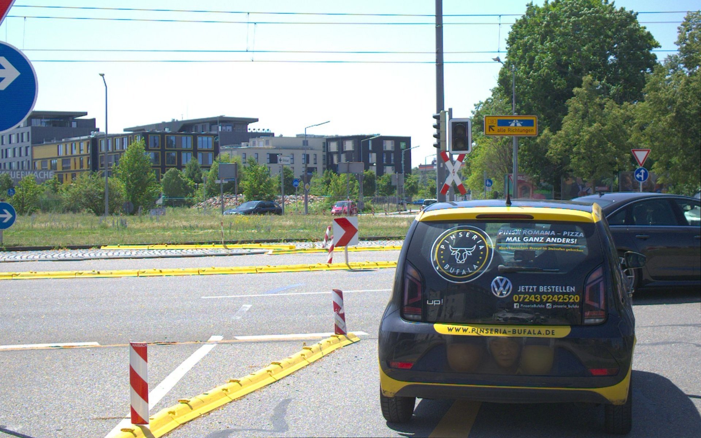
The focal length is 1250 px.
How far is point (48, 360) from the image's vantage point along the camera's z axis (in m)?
11.3

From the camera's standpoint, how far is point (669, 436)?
815 centimetres

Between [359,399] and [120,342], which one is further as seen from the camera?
[120,342]

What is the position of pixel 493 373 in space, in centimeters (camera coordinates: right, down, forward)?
(86, 94, 743)

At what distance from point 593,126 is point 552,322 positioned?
71204mm

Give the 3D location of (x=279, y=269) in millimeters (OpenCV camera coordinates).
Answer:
(-1177, 937, 21527)

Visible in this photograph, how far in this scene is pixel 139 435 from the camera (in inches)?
299

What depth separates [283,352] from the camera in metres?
12.0

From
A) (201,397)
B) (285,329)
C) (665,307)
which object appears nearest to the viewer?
(201,397)

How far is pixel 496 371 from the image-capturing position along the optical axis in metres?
7.46

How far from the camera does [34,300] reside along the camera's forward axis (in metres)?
16.9

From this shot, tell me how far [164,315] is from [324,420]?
6797 millimetres

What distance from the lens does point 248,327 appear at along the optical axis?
13.9m

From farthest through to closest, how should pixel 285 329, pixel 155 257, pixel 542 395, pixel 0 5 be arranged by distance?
pixel 155 257, pixel 285 329, pixel 0 5, pixel 542 395

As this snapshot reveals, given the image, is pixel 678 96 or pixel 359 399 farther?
pixel 678 96

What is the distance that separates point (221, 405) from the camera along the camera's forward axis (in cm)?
881

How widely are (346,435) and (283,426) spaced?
1.48 feet

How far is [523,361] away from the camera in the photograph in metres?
7.50

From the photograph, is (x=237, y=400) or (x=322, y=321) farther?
(x=322, y=321)

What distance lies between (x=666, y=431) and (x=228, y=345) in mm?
5342

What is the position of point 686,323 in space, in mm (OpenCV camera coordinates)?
(3982, 1273, 14718)

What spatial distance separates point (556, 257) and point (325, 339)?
19.2 feet

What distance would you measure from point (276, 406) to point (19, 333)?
5.33 metres
